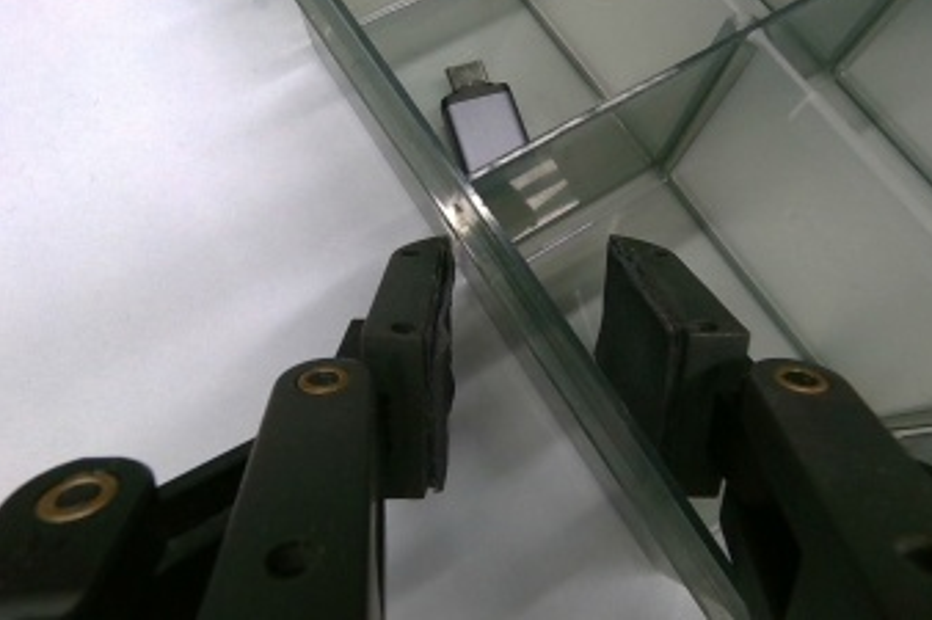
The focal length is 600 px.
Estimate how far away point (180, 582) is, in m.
0.059
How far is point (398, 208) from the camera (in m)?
0.119
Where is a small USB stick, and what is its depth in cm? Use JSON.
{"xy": [481, 111], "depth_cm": 11.6}
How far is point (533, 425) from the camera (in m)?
0.107
